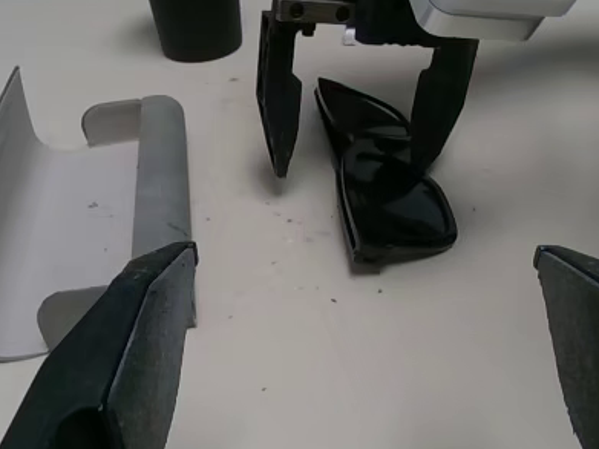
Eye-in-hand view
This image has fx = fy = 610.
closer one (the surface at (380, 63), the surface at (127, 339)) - the surface at (127, 339)
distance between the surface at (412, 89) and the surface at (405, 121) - 53 millimeters
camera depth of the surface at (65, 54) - 448 millimeters
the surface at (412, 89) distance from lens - 365 millimeters
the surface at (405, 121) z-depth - 322 millimeters
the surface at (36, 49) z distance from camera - 461 millimeters
